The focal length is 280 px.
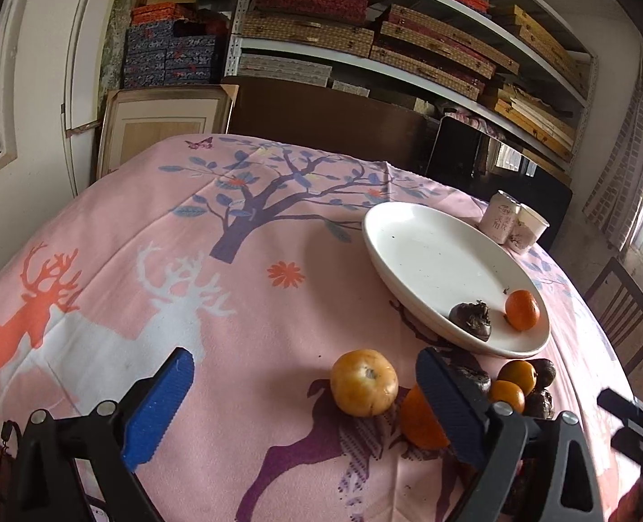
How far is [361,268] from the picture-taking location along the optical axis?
0.908 feet

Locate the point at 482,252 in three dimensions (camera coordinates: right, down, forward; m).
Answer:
(0.238, -0.014, 0.359)

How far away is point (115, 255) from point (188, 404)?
0.154 m

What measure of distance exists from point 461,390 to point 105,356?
0.640 ft

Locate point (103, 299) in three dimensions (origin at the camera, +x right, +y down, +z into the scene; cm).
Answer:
(-16.5, 2.7, 16.2)

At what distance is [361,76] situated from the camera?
1084mm

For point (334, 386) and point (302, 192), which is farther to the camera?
point (302, 192)

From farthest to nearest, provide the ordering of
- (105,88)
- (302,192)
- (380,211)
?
(105,88) → (302,192) → (380,211)

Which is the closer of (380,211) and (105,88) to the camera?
(380,211)

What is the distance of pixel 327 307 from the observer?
0.222 meters

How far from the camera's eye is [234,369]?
0.525 feet

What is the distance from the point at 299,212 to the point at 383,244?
0.108 metres

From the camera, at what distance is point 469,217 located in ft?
1.655

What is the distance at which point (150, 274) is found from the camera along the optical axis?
197 mm

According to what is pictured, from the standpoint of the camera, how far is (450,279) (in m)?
0.297

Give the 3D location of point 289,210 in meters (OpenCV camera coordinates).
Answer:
(-0.039, -0.062, 0.335)

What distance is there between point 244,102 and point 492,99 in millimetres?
1121

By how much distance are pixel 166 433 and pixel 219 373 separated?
5.3cm

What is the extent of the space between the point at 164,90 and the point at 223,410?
129.3cm

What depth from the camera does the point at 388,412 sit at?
161 mm

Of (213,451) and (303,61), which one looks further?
(303,61)

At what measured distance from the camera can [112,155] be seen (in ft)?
3.090

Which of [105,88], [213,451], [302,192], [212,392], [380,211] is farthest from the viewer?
[105,88]
